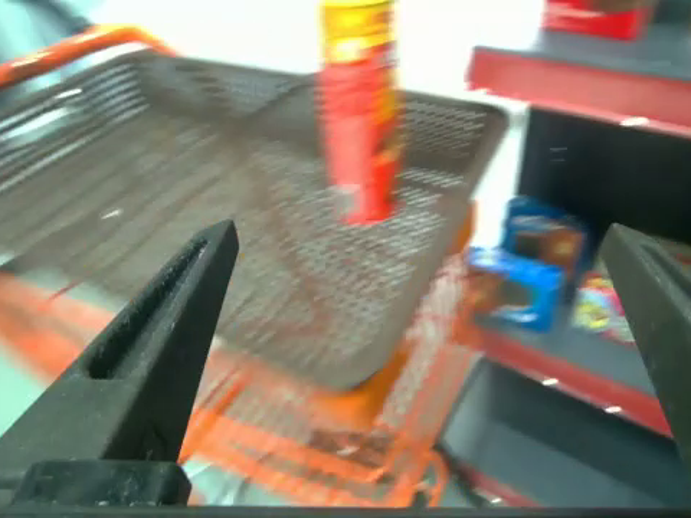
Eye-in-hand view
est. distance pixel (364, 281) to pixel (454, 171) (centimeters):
17.9
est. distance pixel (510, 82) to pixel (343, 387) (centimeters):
34.5
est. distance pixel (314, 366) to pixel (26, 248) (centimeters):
30.5
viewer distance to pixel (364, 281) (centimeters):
42.2
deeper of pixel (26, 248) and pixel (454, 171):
pixel (454, 171)
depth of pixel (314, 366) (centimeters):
28.5
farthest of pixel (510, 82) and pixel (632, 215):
pixel (632, 215)
